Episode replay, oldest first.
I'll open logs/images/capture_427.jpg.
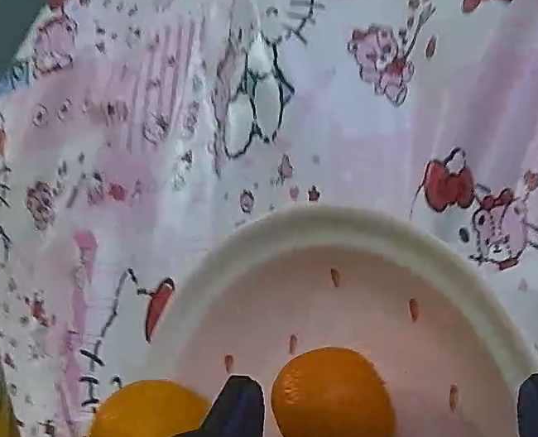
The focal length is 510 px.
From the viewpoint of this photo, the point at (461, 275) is 14.0cm away.
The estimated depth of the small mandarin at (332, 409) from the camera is 15.5cm.
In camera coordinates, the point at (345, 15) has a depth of 25.2cm.
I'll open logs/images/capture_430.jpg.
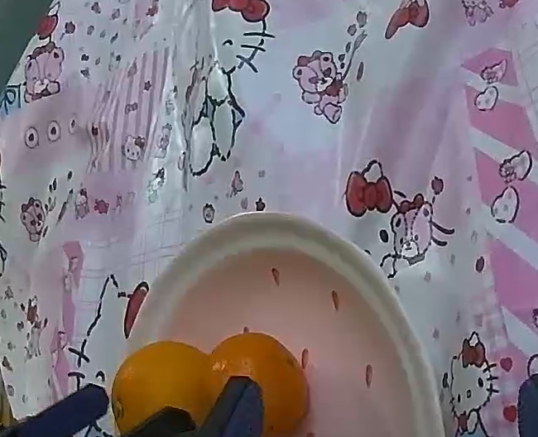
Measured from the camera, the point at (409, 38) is 21.2cm away.
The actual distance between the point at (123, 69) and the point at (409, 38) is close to 27.7cm.
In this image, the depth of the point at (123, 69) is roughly 41.2cm.
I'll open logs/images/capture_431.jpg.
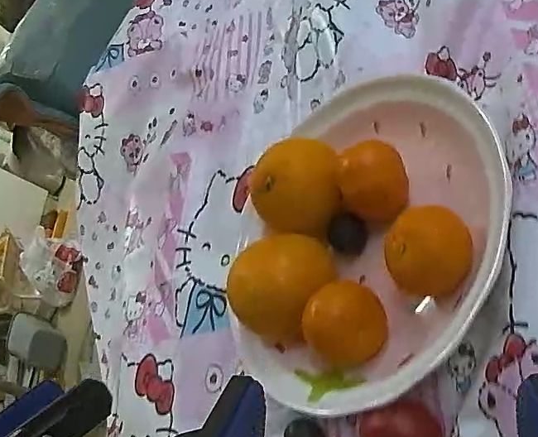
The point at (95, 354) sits 161.5cm from the camera.
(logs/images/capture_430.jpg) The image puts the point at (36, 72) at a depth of 44.1cm.
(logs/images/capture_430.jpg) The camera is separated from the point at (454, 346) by 15.8cm.
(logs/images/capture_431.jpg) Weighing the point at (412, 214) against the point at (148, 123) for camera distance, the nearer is the point at (412, 214).
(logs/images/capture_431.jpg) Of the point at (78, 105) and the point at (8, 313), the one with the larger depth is the point at (8, 313).
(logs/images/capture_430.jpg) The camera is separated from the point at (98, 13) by 46.1cm.
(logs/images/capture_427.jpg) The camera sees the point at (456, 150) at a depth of 18.0cm.
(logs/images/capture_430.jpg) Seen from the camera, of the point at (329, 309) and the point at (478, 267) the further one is the point at (329, 309).
